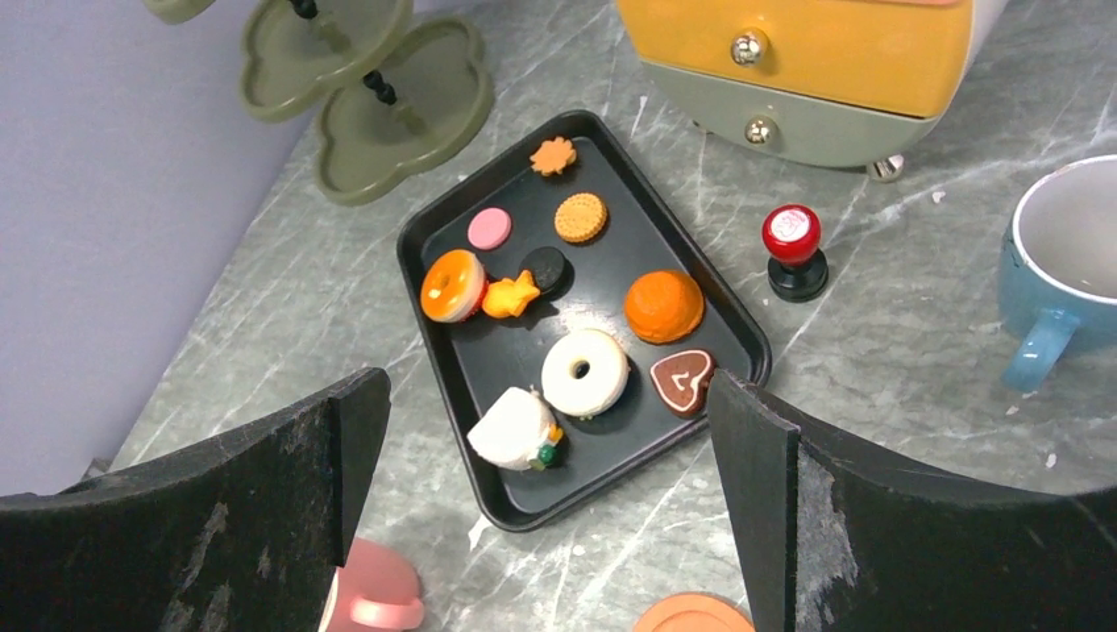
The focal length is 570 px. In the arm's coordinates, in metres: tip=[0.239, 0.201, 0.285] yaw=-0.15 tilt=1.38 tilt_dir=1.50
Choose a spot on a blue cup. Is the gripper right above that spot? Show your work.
Blue cup: at (1057, 290)
Where the gripper would land: (727, 525)
Gap right in the picture: about 0.181 m
Gap up in the picture: about 0.082 m
Picture right, in the arm's axes = (cos(yaw), sin(yaw)) = (cos(-0.15), sin(-0.15)) = (0.989, -0.149)
Picture up, in the arm's axes = (-sin(yaw), cos(yaw)) = (0.149, 0.989)
Move = gap right * picture right + gap up * picture up = 0.181 * (0.989, -0.149) + 0.082 * (0.149, 0.989) = (0.191, 0.054) m
Goal = tip + move = (0.239, 0.201) + (0.191, 0.054) = (0.430, 0.255) m
Length of the move = sqrt(0.191^2 + 0.054^2) = 0.198 m
Lined up (within 0.02 m)? 0.198 >= 0.02, so no
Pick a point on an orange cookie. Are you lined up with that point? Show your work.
Orange cookie: at (580, 216)
Where the gripper would land: (727, 525)
Gap right in the picture: about -0.094 m
Gap up in the picture: about 0.266 m
Picture right, in the arm's axes = (cos(yaw), sin(yaw)) = (cos(-0.15), sin(-0.15)) = (0.989, -0.149)
Picture up, in the arm's axes = (-sin(yaw), cos(yaw)) = (0.149, 0.989)
Move = gap right * picture right + gap up * picture up = -0.094 * (0.989, -0.149) + 0.266 * (0.149, 0.989) = (-0.053, 0.277) m
Goal = tip + move = (0.239, 0.201) + (-0.053, 0.277) = (0.186, 0.478) m
Length of the move = sqrt((-0.053)^2 + 0.277^2) = 0.282 m
Lined up (within 0.02 m)? 0.282 >= 0.02, so no
